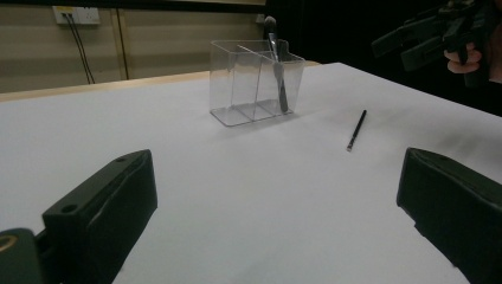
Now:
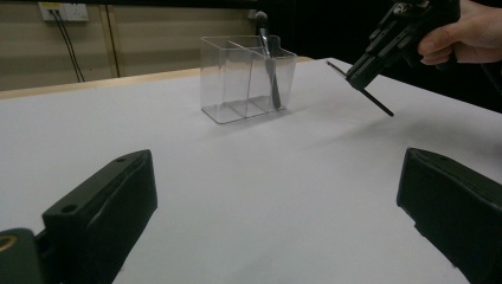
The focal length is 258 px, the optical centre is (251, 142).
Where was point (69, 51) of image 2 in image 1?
[80, 53]
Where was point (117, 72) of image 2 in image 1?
[126, 75]
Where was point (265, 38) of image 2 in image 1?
[274, 43]
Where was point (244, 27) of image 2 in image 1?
[252, 32]
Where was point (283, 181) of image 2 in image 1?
[290, 184]
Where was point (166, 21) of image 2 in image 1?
[175, 25]
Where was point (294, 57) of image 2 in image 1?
[302, 61]
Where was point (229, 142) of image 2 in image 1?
[236, 144]
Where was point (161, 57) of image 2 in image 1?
[170, 60]
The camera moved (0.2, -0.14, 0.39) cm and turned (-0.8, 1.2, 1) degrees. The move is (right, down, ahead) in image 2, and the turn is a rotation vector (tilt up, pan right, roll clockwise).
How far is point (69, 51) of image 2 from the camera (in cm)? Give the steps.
Match in image 1: (80, 53)
Lens distortion: small
With the camera's turn undone = (80, 53) rotated by (0.8, -1.2, -1) degrees = (70, 51)
Disparity in x = 70 - 69 = 1 px, too small to triangulate
Estimated depth: about 123.2 cm
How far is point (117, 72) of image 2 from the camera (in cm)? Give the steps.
Match in image 1: (126, 75)
Lens distortion: small
With the camera's turn undone = (126, 75) rotated by (0.8, -1.2, -1) degrees = (118, 73)
Disparity in x = 118 - 117 = 1 px, too small to triangulate
Estimated depth: about 143.8 cm
